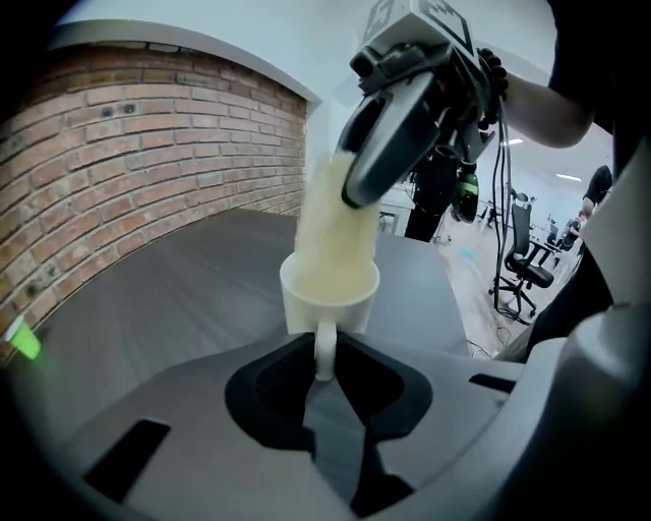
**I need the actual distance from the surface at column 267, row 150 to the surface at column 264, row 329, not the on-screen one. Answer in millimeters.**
That's roughly 982 mm.

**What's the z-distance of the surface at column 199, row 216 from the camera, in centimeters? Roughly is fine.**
I'd say 54 cm.

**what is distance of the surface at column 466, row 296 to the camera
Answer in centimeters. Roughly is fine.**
Estimated at 138 cm.

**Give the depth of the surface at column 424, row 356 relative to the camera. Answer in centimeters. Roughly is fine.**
Approximately 15 cm.

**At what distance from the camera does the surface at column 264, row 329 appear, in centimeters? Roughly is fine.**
18 cm or so.

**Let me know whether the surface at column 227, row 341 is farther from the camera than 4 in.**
yep

